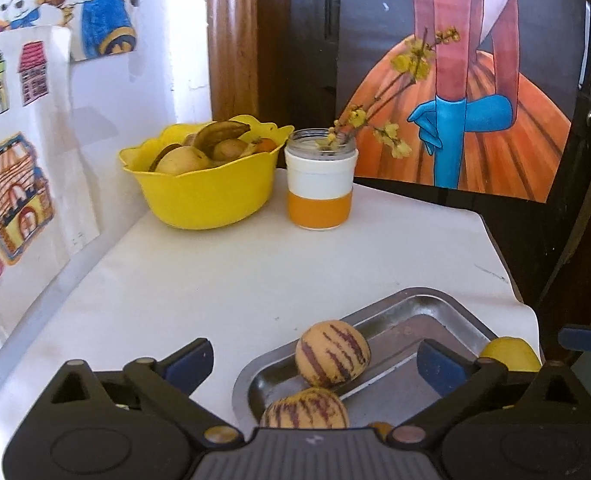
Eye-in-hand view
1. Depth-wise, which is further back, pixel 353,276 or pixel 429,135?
pixel 429,135
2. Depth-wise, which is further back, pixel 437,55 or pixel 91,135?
pixel 437,55
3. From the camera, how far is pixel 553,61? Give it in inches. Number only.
18.7
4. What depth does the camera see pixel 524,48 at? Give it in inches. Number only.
19.0
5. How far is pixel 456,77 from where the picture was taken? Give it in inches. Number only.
22.2
